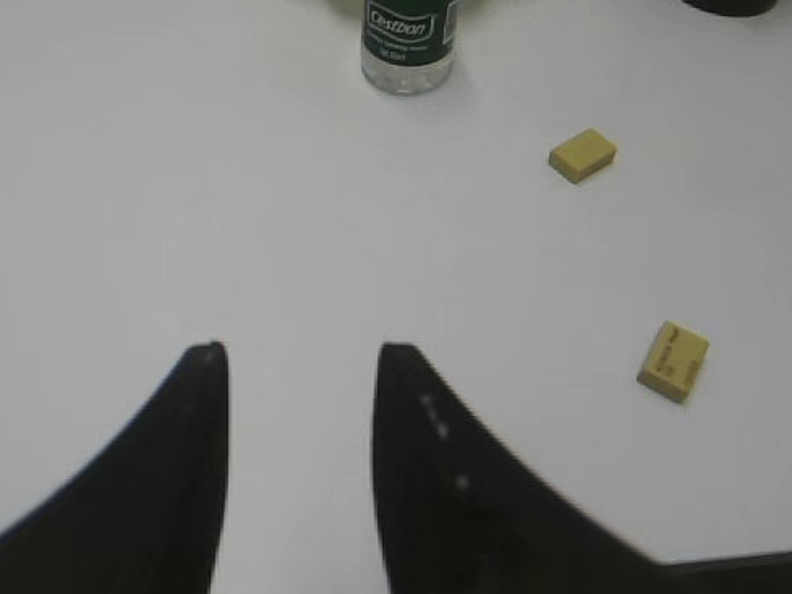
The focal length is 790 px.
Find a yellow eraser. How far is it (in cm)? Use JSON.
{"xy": [668, 371], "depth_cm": 36.2}
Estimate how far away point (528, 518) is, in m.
0.07
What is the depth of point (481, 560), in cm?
6.7
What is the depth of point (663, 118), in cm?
48.6
